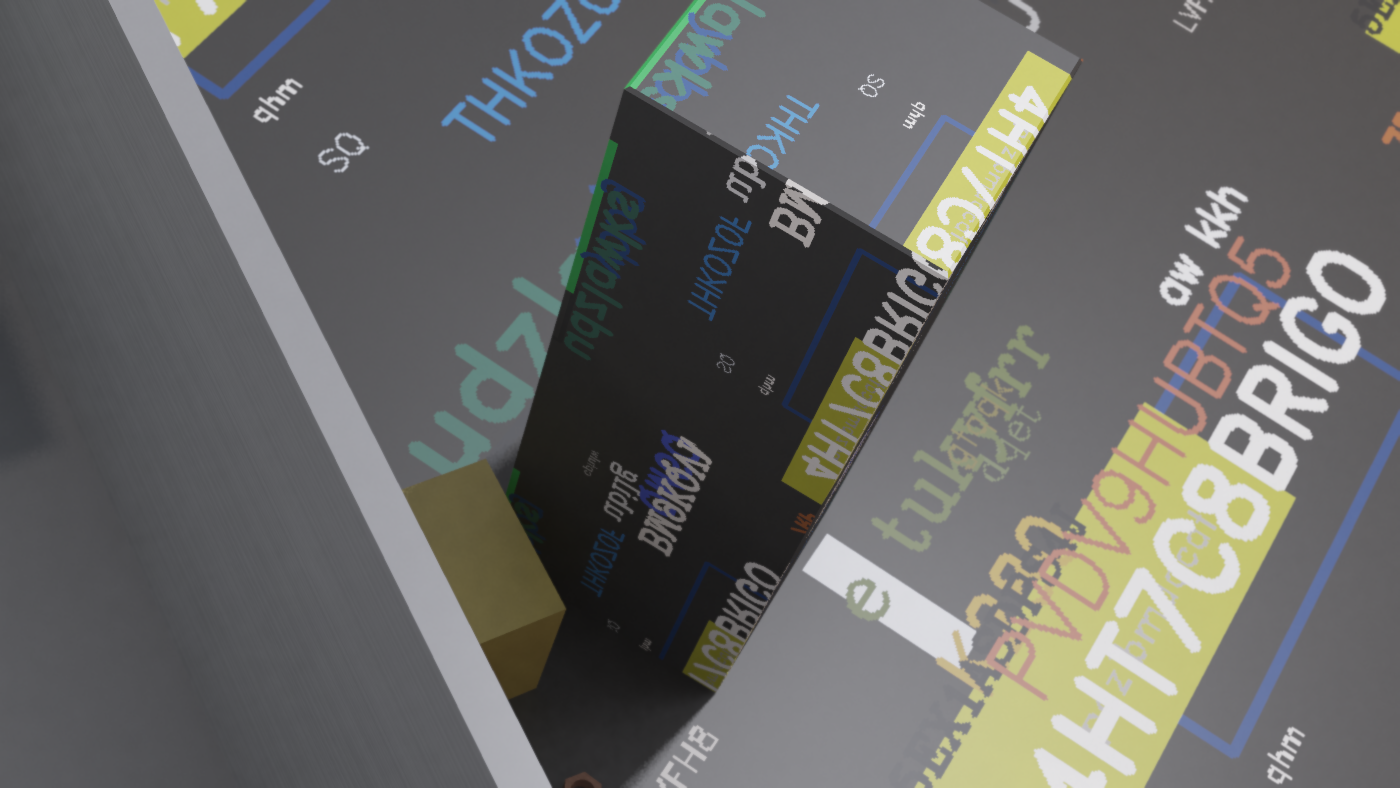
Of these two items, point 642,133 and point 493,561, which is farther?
point 493,561

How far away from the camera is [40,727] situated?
55.0 cm

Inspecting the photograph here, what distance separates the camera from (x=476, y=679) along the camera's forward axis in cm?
34.7

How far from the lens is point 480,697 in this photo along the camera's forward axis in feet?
1.134

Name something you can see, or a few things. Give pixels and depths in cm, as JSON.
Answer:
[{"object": "box", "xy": [760, 294], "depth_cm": 45.5}]

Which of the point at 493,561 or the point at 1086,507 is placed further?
the point at 1086,507

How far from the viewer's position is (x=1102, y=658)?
0.629 meters

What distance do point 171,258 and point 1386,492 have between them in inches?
16.30

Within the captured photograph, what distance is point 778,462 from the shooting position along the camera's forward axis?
0.498 metres

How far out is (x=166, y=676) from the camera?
56.3 cm

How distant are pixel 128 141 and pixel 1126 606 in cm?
34.0

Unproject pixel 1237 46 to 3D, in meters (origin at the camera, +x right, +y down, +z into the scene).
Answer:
(0.190, -0.123, 0.767)

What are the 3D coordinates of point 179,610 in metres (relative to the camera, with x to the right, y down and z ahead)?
(-0.130, 0.054, 0.544)

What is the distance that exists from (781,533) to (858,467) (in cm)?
12.8

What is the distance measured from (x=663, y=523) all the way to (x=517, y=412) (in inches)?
3.92

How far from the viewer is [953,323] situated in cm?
67.9

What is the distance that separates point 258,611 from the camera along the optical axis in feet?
1.502

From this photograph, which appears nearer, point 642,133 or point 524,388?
point 642,133
